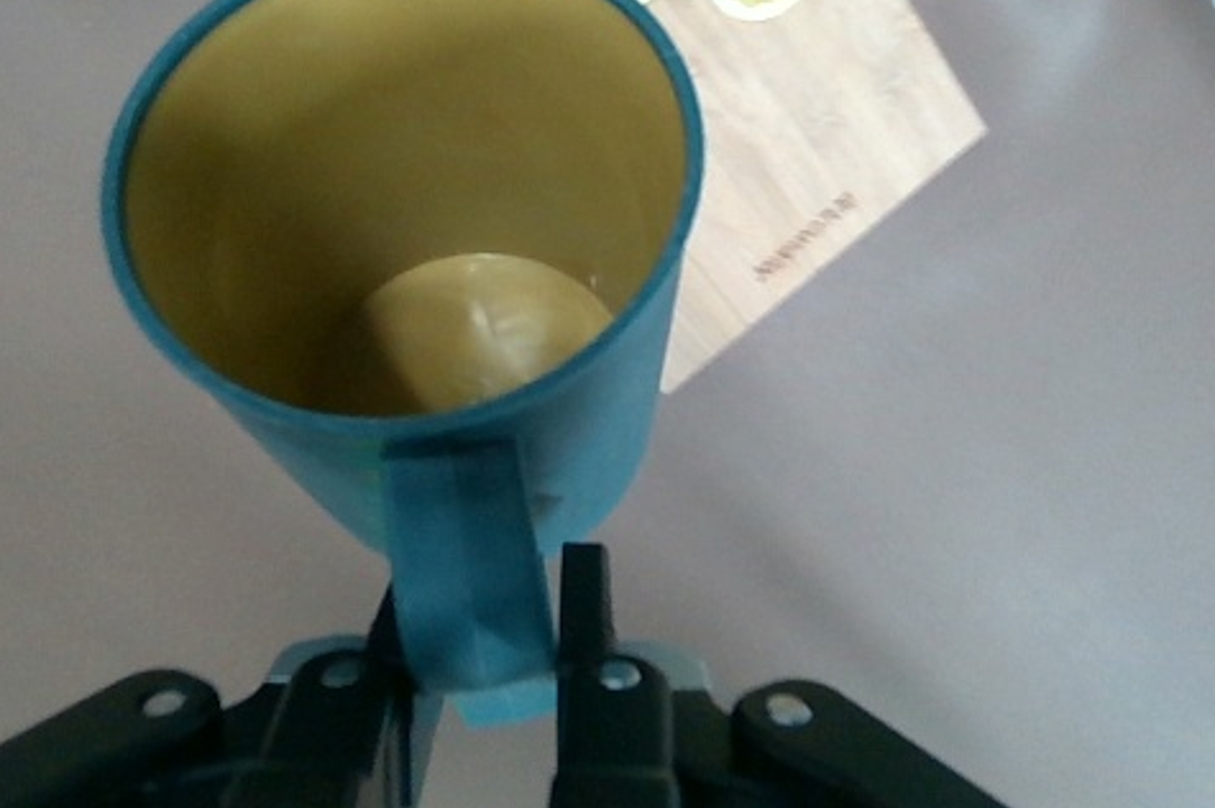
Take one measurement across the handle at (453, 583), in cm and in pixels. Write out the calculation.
Physical span: about 1.8 cm
Edge pixels: (395, 591), (542, 571)
Span in the image = sqrt((542 - 395)^2 + (591 - 571)^2) = 148 px
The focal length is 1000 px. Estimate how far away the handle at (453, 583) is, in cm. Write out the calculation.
Depth = focal length * physical span / span in the image = 1000 * 1.8 / 148 = 12.2 cm
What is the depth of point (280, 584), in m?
0.587
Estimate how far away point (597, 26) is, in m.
0.153
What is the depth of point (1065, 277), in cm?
63.0
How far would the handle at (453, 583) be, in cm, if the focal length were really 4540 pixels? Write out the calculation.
Depth = focal length * physical span / span in the image = 4540 * 1.8 / 148 = 55.2 cm
